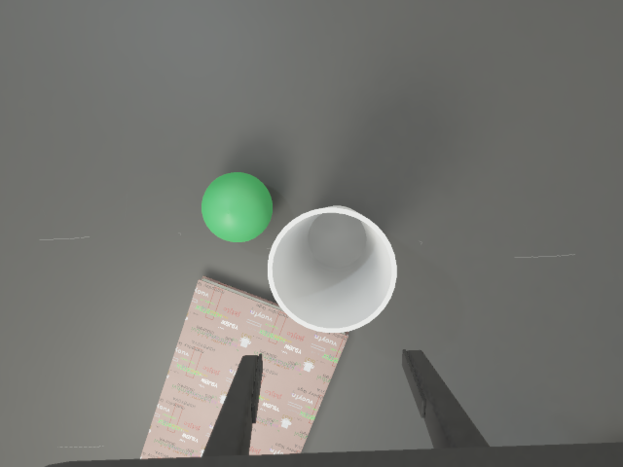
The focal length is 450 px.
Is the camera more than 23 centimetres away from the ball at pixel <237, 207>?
Yes.
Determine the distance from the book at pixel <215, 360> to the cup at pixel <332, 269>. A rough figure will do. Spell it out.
Fourteen centimetres.
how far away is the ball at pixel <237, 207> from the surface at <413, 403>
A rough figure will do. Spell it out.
Twenty-four centimetres.
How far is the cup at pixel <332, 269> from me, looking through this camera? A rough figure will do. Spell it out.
Thirty-nine centimetres.
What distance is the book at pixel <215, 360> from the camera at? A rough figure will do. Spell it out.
Forty-one centimetres.
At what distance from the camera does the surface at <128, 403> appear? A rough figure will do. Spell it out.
Forty-four centimetres.
